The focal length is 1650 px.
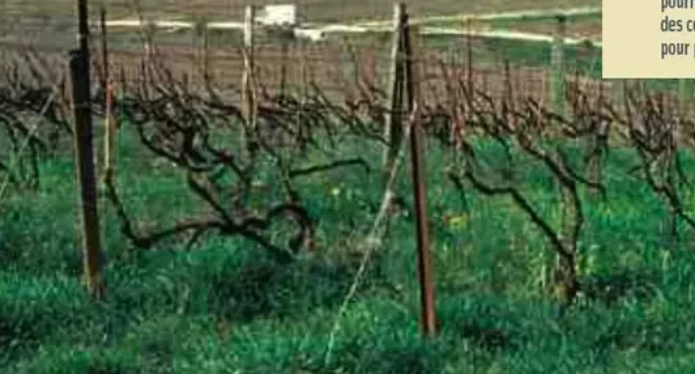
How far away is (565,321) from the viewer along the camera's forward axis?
21.6 feet

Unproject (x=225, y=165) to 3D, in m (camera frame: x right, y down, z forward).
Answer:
(-0.70, -0.12, 9.41)

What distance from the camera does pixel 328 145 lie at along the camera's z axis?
13.3m

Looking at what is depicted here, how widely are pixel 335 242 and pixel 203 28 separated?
12026mm

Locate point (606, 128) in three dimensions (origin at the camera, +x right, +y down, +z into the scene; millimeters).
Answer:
(1852, -415, 11772)

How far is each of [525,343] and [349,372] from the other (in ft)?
2.63

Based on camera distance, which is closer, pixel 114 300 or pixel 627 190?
pixel 114 300

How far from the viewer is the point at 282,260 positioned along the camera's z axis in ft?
23.9

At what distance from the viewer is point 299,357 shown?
5962 mm

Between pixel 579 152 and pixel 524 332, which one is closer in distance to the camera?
pixel 524 332

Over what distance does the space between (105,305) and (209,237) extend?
3.38 ft

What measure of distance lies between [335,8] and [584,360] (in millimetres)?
32532

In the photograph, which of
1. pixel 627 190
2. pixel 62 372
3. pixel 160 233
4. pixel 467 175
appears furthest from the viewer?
pixel 627 190

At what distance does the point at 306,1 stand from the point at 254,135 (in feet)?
96.7

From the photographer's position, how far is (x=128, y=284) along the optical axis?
711 cm

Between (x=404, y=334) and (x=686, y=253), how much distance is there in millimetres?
2206

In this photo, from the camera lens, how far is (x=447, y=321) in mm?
6488

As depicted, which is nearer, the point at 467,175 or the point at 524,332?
the point at 524,332

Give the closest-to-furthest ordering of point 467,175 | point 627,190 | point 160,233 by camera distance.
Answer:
point 160,233
point 467,175
point 627,190

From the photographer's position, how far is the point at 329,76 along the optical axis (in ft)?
84.5

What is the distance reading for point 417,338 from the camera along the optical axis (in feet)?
20.3

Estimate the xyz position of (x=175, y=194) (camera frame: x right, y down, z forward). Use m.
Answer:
(-1.05, 0.04, 10.10)

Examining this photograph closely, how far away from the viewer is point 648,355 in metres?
6.35
